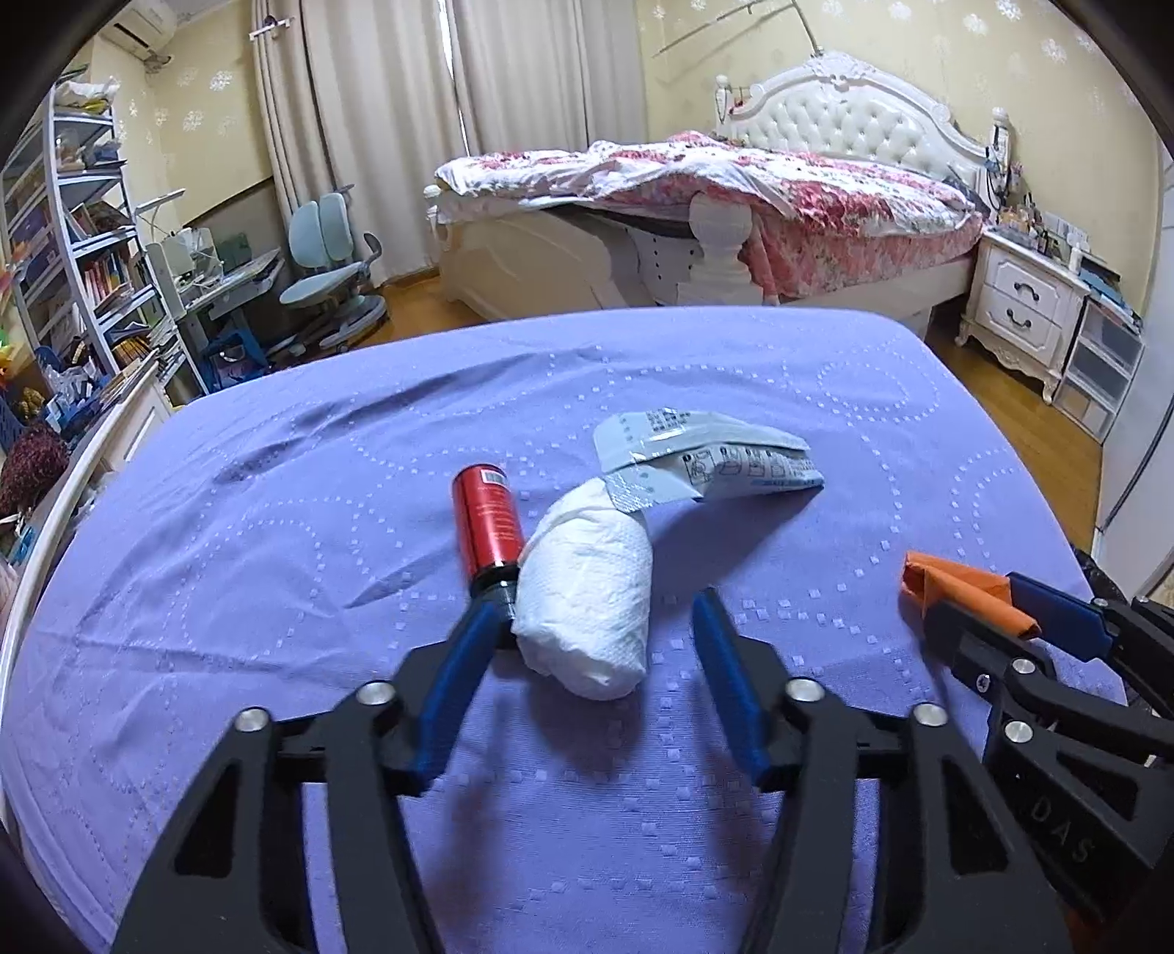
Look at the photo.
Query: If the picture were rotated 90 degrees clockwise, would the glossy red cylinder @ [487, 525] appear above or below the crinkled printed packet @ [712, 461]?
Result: Above
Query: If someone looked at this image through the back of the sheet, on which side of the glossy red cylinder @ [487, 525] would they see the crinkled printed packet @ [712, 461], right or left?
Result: Left
